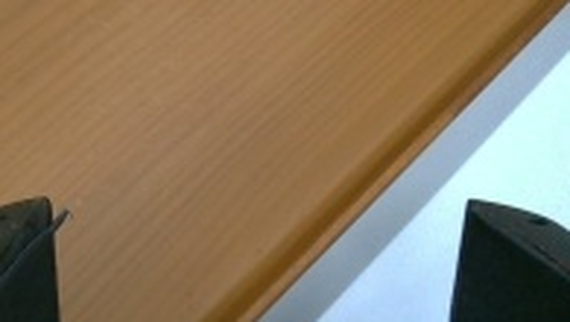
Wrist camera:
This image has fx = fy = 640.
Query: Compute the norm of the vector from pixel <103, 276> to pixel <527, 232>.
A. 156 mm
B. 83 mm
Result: B
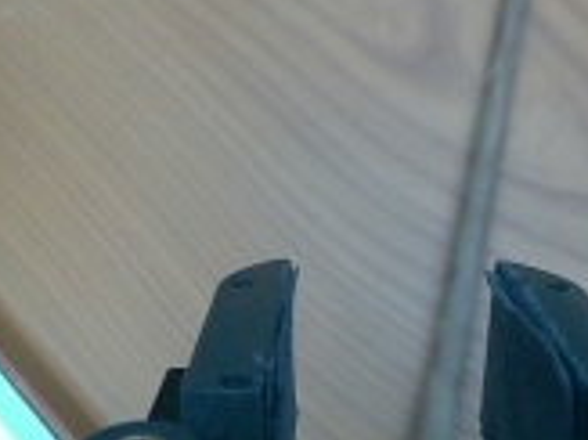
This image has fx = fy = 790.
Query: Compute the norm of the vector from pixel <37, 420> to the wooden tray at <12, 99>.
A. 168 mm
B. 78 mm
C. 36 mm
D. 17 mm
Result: B
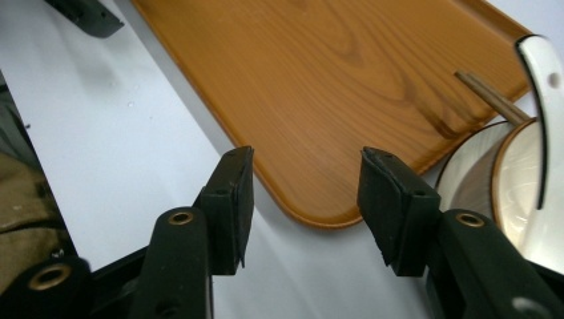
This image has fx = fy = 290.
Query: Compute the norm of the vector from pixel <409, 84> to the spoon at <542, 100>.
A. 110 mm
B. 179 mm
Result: A
